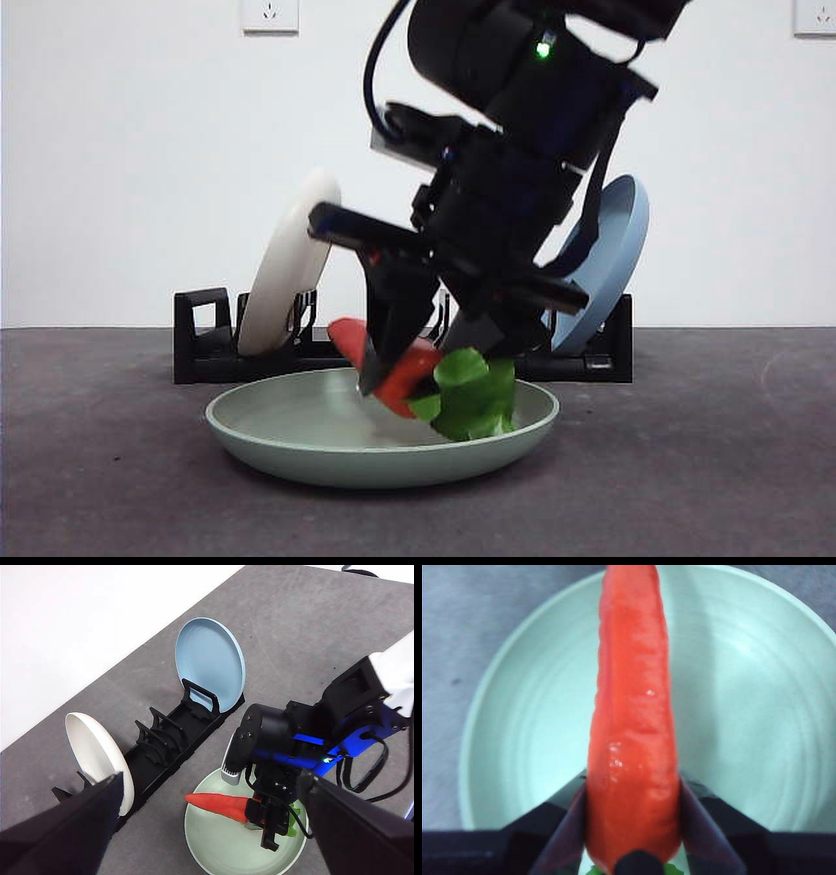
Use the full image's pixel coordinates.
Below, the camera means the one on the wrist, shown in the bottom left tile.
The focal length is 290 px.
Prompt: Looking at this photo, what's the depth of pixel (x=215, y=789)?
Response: 530 millimeters from the camera.

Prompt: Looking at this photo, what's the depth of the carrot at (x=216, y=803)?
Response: 415 millimeters from the camera.

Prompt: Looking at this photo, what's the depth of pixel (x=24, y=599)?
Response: 637 millimeters from the camera.

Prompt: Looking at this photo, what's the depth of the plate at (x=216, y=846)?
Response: 473 millimeters from the camera.

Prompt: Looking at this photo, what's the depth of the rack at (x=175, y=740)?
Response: 599 millimeters from the camera.

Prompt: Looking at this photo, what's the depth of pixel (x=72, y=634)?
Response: 740 millimeters from the camera.

